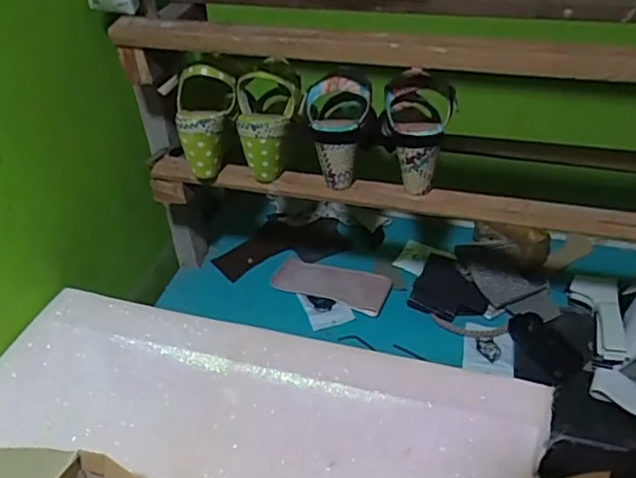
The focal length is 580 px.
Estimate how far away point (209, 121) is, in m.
0.718
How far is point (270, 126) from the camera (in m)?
0.706
